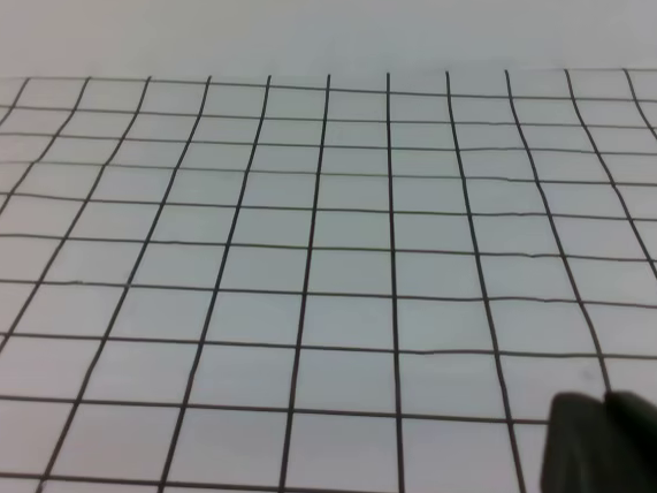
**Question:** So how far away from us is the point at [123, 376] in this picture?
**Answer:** 12.9 in

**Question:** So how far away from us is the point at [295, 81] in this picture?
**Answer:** 22.5 in

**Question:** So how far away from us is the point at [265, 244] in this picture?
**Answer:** 16.2 in

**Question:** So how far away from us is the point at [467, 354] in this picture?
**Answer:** 13.9 in

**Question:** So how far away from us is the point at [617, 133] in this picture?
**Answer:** 21.0 in

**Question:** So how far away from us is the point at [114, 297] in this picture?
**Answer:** 14.5 in

